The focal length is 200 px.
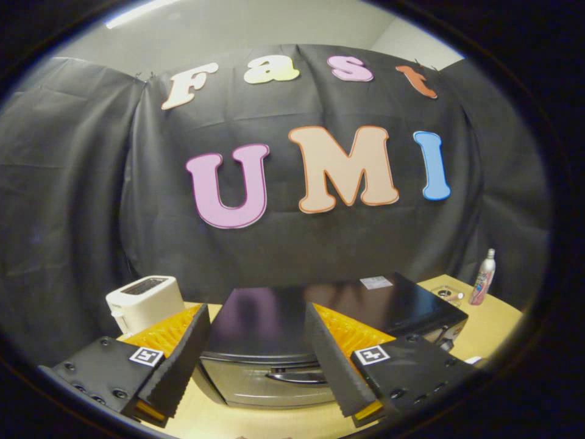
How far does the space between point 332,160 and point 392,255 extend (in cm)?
43.4

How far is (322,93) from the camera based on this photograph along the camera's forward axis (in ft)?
2.040

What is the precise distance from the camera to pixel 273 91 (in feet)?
2.062

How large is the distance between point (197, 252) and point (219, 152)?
0.417 m

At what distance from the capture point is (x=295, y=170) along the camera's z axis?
630 millimetres

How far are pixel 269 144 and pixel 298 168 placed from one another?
139 mm

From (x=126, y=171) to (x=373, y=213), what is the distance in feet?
3.361

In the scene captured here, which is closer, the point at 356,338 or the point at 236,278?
the point at 356,338

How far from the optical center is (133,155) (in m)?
0.628

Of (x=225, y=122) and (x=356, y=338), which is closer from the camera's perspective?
(x=356, y=338)

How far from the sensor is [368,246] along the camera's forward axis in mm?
650

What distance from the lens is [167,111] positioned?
0.639m

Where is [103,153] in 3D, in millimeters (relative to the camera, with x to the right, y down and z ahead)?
(-764, -338, 503)

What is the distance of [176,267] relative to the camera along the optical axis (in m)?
0.645

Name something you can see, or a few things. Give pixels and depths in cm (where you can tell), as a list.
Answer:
- slim spray bottle [483,277]
- toaster oven [295,323]
- wooden table [483,327]
- white pop-up toaster [144,299]: 31.0 cm
- small clear dish [448,296]

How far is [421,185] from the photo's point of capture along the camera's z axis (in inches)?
24.95

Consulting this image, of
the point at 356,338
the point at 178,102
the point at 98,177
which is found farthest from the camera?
the point at 178,102

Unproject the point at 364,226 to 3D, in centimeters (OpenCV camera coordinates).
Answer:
(24.5, 2.5, 64.5)
